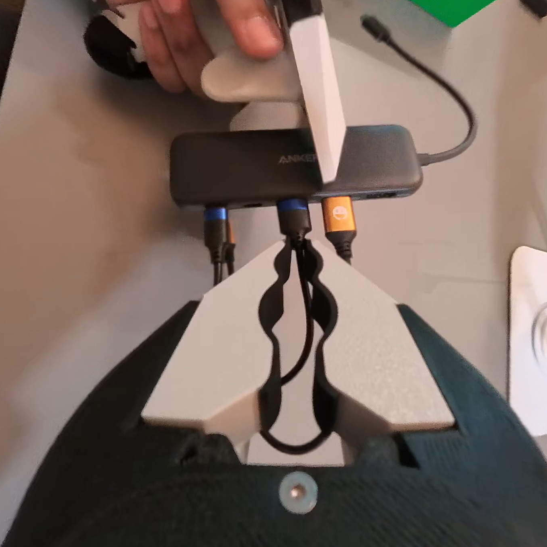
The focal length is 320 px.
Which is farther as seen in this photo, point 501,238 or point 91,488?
point 501,238

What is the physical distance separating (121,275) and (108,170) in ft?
0.215

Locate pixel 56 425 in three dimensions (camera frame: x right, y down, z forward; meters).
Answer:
(-0.119, 0.084, 0.192)

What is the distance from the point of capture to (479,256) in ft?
1.142

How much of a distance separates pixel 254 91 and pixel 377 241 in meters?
0.188

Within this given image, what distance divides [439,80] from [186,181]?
33.3 centimetres

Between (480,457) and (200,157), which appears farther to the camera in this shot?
(200,157)

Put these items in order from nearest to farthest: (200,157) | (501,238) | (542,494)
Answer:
(542,494) < (200,157) < (501,238)

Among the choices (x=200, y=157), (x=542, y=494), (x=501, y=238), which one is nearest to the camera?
(x=542, y=494)

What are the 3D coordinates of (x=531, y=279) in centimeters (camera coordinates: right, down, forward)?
(32.3, 0.7, 37.9)

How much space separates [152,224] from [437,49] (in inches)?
13.99

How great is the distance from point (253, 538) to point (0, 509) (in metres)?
0.210

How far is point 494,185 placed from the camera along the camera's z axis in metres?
0.366

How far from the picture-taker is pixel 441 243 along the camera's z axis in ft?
1.067

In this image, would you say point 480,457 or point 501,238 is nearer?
point 480,457

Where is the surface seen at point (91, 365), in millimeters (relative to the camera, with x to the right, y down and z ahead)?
(-105, 53, 200)

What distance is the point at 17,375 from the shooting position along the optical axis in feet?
0.614

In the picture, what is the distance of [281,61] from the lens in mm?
143

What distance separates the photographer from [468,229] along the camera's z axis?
13.50 inches

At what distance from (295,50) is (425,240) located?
0.797 feet

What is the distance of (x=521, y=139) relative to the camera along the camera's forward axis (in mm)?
395

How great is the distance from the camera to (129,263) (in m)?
0.211

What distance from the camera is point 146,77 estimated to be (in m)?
0.204
